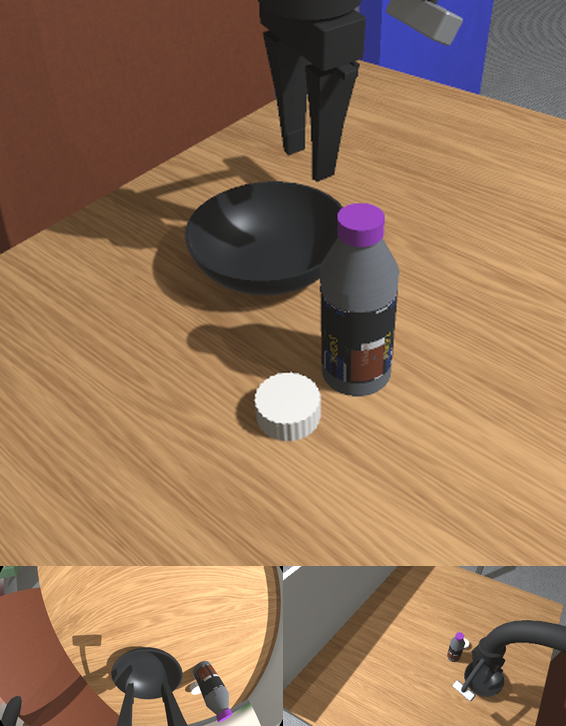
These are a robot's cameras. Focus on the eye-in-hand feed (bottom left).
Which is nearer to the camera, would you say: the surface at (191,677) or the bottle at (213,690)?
the bottle at (213,690)

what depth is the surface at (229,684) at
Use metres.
~0.255 m

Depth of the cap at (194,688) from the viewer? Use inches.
~9.2 in

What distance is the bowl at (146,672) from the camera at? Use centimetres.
~23.4 cm

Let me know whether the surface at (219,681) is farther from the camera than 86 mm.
yes

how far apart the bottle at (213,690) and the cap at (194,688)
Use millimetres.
~102 mm

